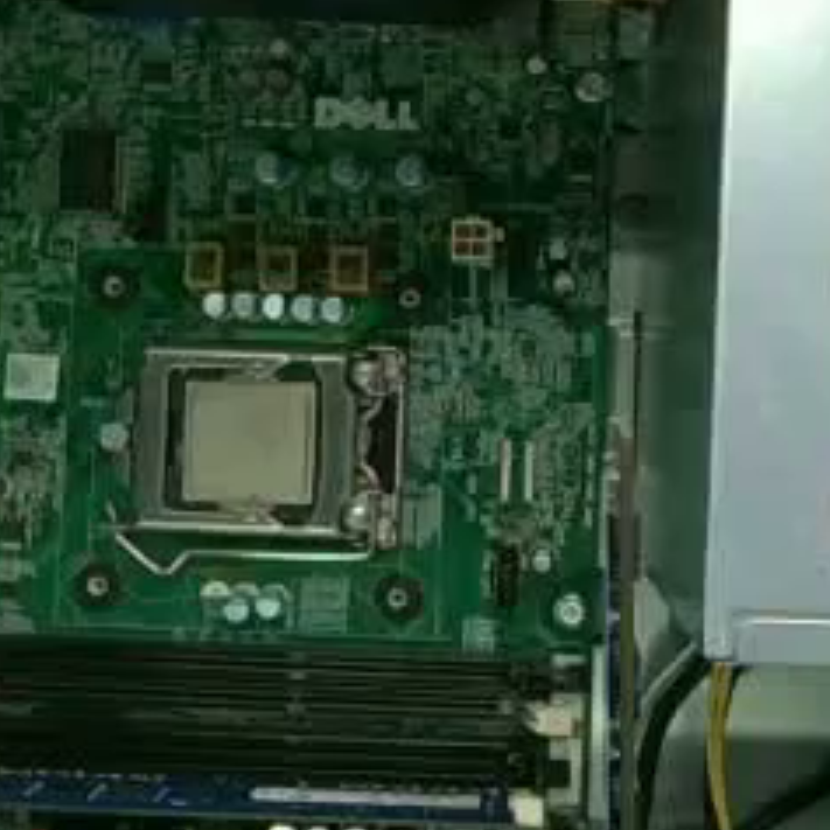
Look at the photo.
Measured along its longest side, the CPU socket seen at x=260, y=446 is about 66 mm.
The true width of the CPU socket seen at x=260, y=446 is 46 mm.
